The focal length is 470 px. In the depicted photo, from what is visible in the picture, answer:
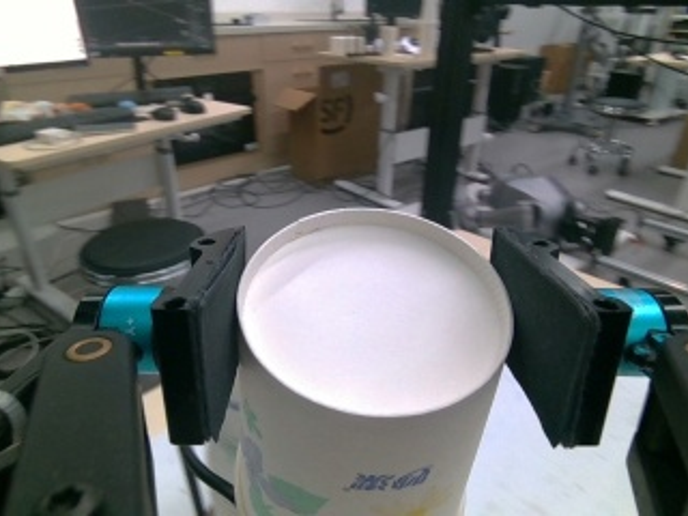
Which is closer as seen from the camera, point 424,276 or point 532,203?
point 424,276

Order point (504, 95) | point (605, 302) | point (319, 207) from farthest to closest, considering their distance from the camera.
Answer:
point (504, 95) → point (319, 207) → point (605, 302)

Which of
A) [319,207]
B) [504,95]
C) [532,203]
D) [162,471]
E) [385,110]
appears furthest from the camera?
[504,95]

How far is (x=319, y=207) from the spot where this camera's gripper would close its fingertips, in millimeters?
2418

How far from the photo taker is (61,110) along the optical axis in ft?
4.687

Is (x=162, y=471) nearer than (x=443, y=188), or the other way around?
(x=162, y=471)

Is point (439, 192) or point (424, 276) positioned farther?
point (439, 192)

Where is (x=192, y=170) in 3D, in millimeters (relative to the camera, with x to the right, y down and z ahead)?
(-881, -506, 2666)

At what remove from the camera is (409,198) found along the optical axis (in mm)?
2567

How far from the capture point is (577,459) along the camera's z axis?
15.86 inches

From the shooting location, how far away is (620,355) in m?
0.072

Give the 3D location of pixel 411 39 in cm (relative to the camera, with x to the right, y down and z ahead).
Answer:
(33.7, -109.4, 233.7)

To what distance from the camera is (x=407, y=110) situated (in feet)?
7.980

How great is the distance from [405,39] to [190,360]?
253.6 centimetres

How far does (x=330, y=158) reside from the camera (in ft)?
8.905

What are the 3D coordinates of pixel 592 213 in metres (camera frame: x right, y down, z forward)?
(1.075, -0.192, 2.055)

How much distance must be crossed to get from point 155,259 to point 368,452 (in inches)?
45.54

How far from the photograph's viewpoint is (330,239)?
9.3cm

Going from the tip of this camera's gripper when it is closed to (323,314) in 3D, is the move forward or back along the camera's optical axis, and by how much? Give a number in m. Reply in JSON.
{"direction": "back", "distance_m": 0.033}

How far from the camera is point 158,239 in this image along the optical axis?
3.987 ft

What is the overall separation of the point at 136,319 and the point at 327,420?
0.039 m

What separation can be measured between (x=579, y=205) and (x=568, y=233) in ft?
0.591

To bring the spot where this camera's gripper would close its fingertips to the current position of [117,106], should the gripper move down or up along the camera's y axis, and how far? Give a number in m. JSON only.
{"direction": "up", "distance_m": 0.514}

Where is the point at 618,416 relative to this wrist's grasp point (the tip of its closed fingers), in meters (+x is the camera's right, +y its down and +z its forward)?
(0.251, 0.142, 0.332)

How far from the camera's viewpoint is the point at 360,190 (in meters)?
2.621

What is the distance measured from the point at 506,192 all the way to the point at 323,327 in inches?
86.60

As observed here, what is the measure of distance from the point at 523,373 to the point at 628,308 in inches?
1.00
